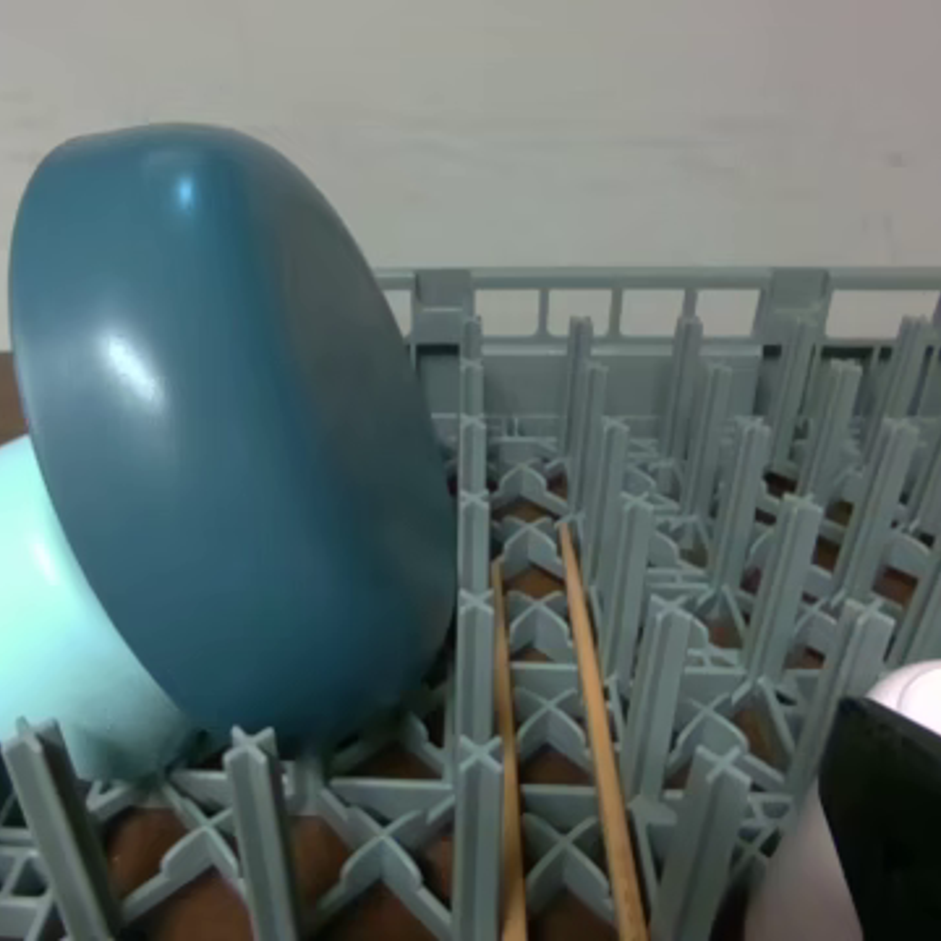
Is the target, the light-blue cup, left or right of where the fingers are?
left

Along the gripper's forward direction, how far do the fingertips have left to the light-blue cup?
11.0 centimetres

